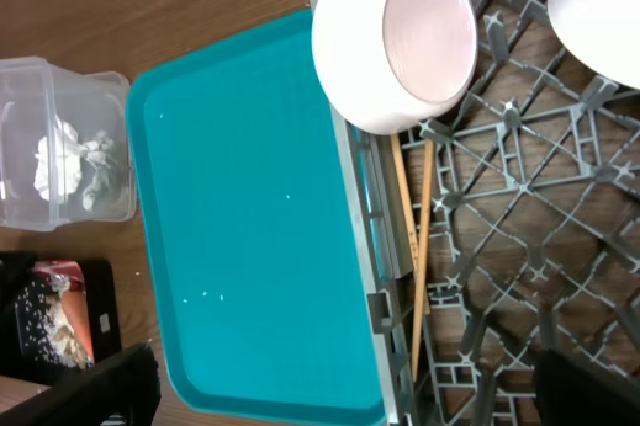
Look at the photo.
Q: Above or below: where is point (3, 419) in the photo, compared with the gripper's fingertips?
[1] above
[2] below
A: 2
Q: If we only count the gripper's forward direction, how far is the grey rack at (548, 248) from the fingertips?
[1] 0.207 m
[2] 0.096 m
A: 1
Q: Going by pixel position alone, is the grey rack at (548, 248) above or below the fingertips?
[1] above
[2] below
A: 1
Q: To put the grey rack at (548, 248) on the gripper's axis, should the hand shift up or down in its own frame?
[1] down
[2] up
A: 1
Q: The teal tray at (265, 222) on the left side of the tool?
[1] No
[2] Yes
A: 2
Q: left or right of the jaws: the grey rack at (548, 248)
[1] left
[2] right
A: 2
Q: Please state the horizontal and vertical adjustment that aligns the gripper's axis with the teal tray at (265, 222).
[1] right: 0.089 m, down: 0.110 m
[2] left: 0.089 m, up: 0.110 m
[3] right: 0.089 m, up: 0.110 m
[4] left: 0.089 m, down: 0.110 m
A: 4
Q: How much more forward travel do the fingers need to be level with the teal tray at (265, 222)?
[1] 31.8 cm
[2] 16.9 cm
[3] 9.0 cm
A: 1
